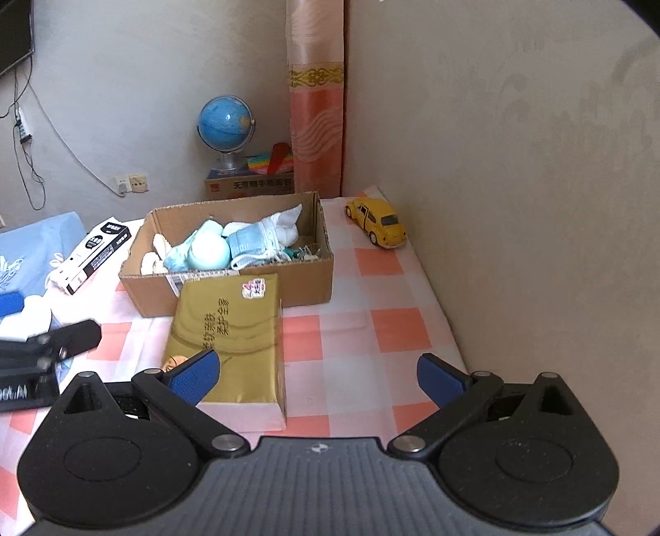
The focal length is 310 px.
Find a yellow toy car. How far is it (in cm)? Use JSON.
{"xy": [374, 215], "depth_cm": 40.9}
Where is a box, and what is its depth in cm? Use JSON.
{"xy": [305, 281], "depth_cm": 30.8}
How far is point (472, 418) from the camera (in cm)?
6.5
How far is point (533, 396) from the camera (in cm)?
6.6
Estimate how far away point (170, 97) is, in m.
0.96
